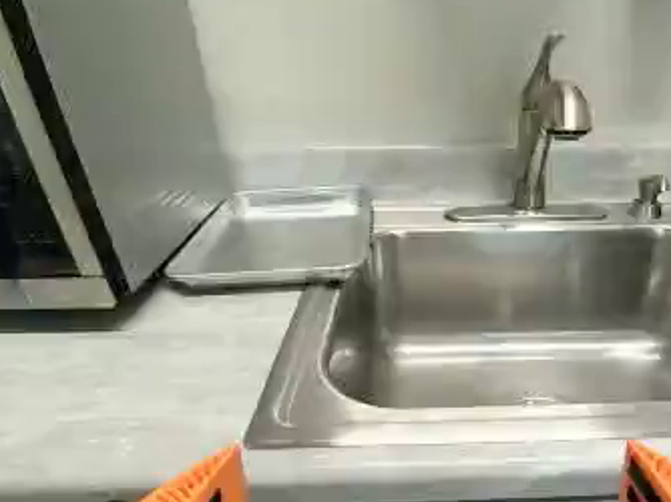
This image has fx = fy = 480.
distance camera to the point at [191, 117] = 754 mm
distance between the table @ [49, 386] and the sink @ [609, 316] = 747 mm
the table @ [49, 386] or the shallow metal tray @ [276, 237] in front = The table
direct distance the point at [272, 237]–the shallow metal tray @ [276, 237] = 6 mm
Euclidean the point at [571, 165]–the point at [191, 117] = 589 mm
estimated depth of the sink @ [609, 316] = 721 mm
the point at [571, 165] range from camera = 795 mm
